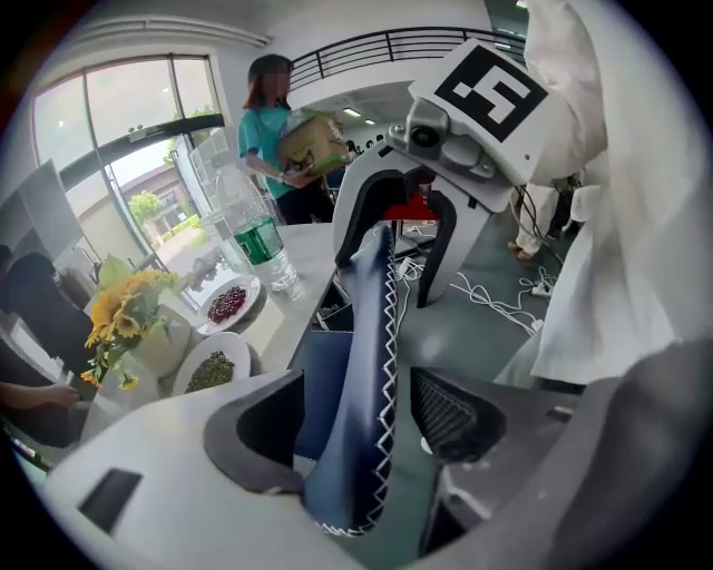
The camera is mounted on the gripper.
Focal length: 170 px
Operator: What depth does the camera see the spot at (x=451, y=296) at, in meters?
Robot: About 1.123 m
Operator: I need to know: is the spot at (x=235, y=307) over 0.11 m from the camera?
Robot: Yes
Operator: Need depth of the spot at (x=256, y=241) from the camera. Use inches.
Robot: About 8.4 in
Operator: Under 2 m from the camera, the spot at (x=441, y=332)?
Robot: Yes
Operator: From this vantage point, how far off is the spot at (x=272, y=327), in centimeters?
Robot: About 22.8 cm
